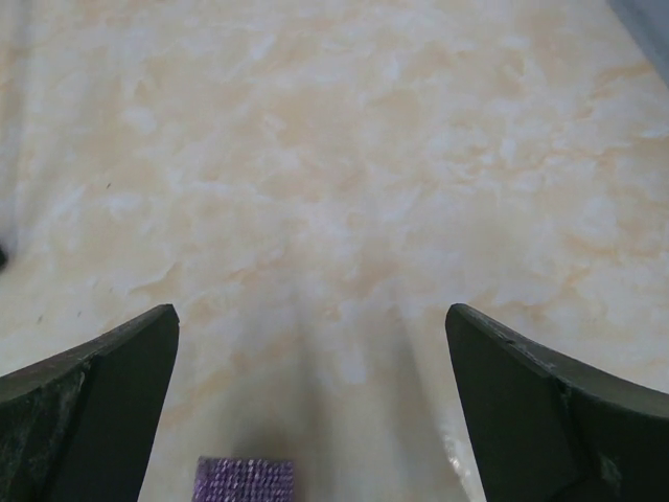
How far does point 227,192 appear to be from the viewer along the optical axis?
241 mm

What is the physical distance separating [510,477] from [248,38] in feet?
0.925

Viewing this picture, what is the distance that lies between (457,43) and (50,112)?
25.3 centimetres

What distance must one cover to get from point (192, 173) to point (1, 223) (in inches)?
4.21

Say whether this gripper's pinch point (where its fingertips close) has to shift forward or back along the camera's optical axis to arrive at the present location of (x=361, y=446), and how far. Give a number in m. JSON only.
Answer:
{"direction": "forward", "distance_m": 0.037}

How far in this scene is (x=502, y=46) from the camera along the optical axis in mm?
276

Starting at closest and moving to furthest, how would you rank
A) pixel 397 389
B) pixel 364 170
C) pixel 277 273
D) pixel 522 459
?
pixel 522 459
pixel 397 389
pixel 277 273
pixel 364 170

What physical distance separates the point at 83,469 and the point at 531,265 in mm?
196

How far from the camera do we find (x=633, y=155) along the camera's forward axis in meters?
0.240

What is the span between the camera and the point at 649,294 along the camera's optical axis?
0.208 m

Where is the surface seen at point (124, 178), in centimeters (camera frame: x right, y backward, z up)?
(-11.6, -24.7, 4.0)

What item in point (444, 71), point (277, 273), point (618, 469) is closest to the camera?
point (618, 469)

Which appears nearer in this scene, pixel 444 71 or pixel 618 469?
pixel 618 469

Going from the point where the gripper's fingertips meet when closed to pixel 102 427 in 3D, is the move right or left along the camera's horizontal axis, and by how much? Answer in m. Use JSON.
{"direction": "left", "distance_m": 0.043}

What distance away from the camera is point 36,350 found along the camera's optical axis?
208mm

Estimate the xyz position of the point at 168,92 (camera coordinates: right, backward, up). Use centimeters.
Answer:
(-10.1, -27.3, 9.7)

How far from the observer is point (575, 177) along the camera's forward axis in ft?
0.773

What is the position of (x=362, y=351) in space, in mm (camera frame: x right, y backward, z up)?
(12, -202, -45)

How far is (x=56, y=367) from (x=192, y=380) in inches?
4.54

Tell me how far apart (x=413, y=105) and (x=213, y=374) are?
0.181 meters

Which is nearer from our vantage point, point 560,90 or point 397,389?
point 397,389

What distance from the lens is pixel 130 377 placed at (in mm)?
108

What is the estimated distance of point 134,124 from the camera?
26.4 centimetres

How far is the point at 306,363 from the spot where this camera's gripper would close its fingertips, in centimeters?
6.0

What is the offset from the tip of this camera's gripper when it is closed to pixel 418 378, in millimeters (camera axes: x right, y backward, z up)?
(44, -48, -34)

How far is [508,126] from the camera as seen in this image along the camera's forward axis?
251 mm

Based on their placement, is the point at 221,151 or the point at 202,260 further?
the point at 221,151
